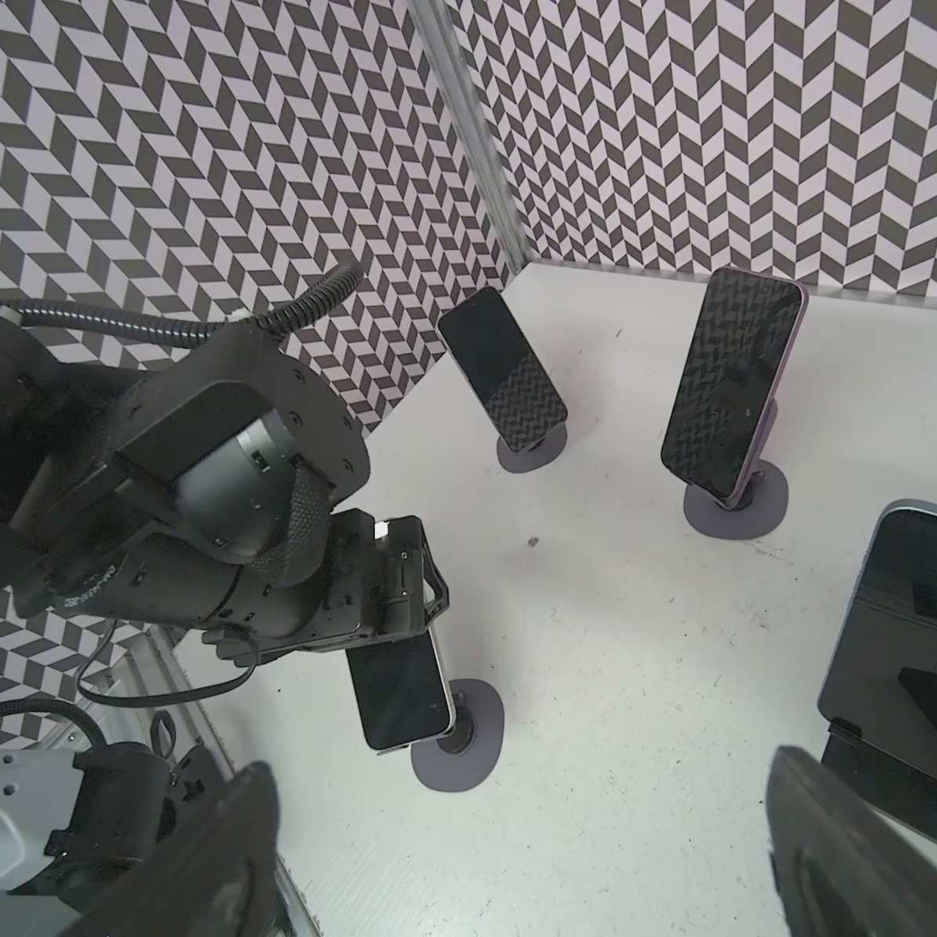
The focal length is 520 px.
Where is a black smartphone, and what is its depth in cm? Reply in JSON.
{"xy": [401, 688], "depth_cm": 36.9}
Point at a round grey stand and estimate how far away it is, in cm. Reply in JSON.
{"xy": [454, 763], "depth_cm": 41.4}
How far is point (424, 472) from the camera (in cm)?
63.1
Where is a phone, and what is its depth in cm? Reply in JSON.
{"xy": [750, 307], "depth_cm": 34.4}
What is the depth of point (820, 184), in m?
0.488
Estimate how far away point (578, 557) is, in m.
0.480
